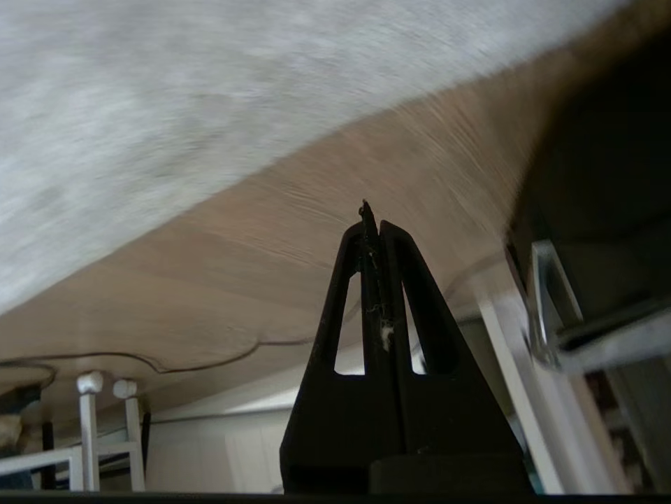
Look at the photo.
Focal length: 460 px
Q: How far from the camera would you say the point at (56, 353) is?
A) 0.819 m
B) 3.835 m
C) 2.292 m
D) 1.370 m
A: A) 0.819 m
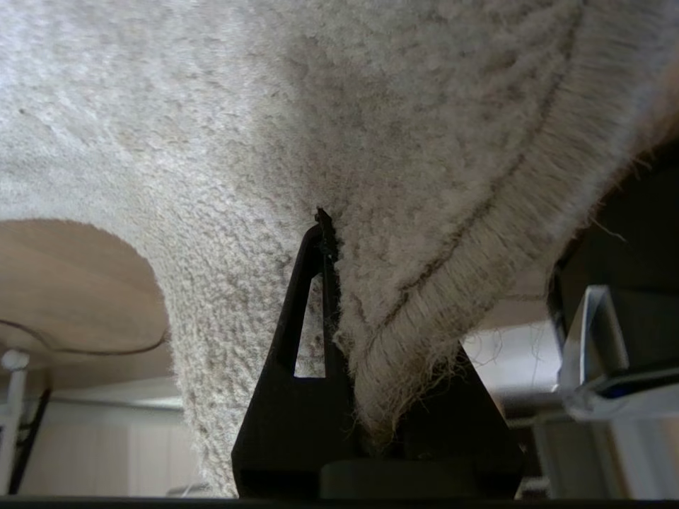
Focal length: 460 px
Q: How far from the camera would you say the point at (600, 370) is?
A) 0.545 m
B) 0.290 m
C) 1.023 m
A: A) 0.545 m
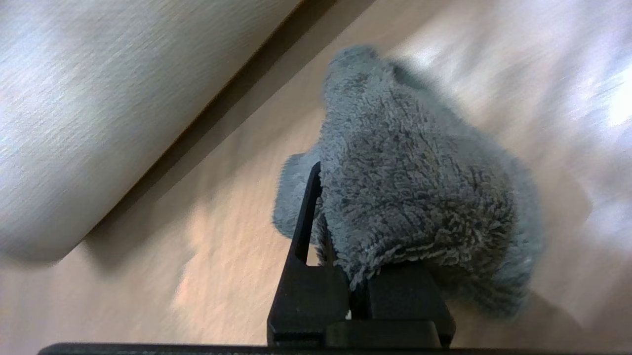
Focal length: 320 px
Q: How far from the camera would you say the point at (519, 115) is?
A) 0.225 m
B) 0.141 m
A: B) 0.141 m
